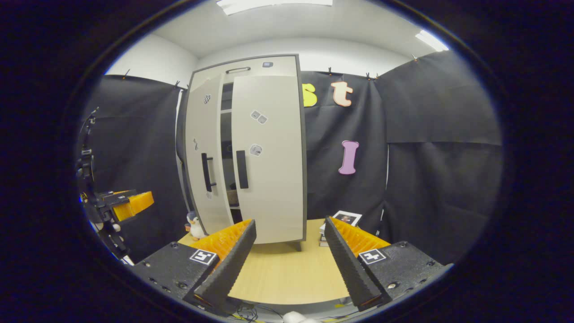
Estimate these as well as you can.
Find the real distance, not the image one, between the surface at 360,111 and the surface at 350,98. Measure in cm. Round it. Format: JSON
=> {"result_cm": 16}
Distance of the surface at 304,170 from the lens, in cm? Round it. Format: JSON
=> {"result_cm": 52}
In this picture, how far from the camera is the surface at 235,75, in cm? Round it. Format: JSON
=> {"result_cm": 47}
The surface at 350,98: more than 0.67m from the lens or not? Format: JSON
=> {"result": true}
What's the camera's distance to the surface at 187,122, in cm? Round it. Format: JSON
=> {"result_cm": 45}
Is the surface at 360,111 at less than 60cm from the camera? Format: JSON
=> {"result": false}
